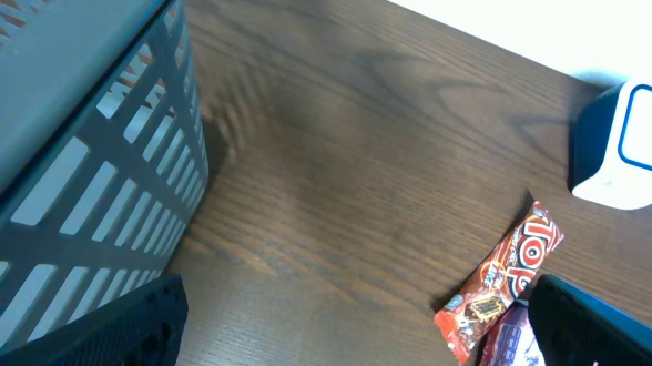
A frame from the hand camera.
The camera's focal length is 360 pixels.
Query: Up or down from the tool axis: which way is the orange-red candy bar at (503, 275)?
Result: Down
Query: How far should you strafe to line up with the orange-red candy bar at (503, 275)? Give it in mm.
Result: Right by 142 mm
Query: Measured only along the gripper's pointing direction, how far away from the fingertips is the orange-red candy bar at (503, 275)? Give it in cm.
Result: 19.5 cm
